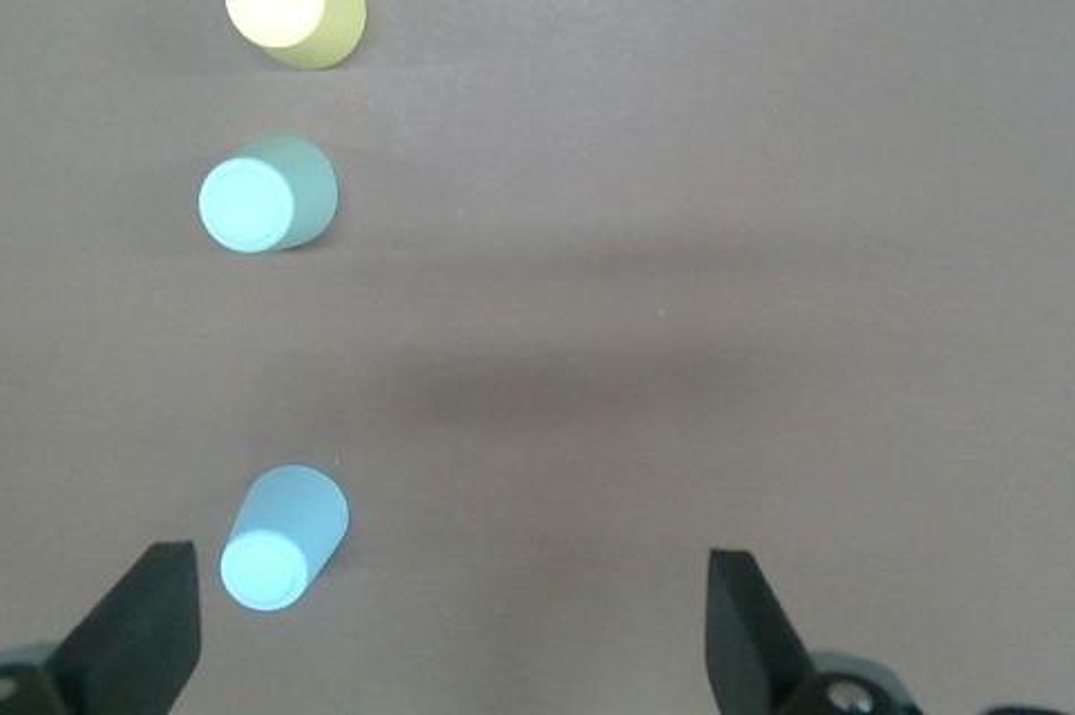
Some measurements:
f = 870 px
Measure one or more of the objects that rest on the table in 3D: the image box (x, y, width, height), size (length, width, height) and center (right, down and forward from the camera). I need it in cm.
- teal cup: [199, 136, 138, 119], [6.9, 6.4, 8.3], [-16.4, -10.4, 53.4] cm

